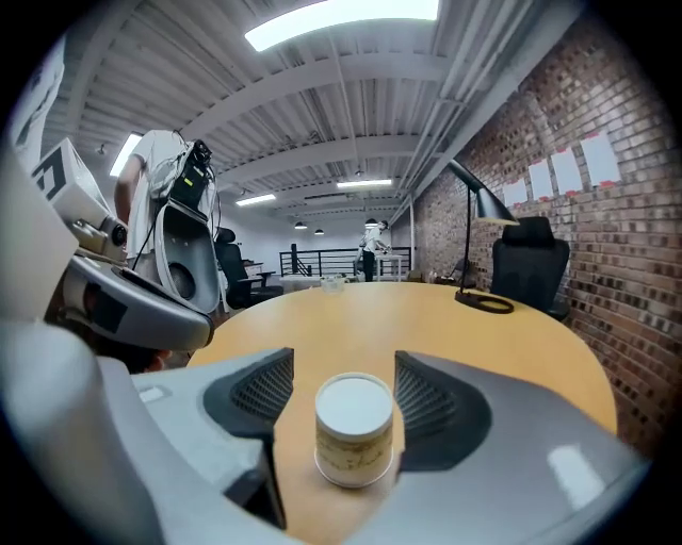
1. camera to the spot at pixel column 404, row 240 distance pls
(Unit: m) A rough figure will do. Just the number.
4.86
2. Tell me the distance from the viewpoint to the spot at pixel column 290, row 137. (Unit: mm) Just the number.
2387
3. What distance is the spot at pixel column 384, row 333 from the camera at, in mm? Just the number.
348
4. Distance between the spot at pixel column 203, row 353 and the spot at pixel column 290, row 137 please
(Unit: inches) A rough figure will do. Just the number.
135
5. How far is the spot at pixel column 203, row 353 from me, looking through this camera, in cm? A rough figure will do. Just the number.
24
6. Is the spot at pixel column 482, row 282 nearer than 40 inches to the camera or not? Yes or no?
No.
